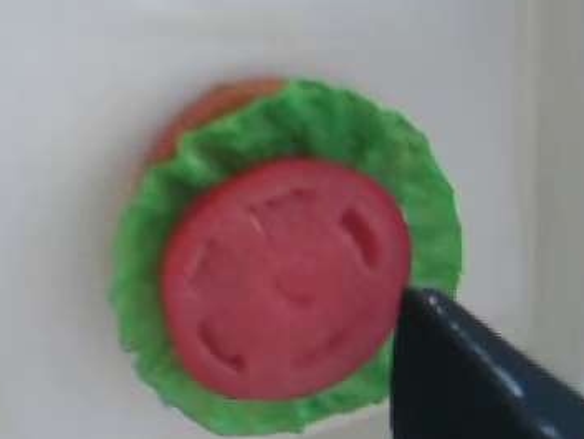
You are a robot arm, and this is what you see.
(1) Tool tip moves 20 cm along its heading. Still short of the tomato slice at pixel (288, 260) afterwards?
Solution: No
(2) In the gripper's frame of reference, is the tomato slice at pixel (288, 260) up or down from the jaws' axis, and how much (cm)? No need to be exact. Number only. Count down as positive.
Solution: 6
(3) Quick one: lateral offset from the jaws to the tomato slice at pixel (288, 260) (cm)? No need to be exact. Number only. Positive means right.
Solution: 3
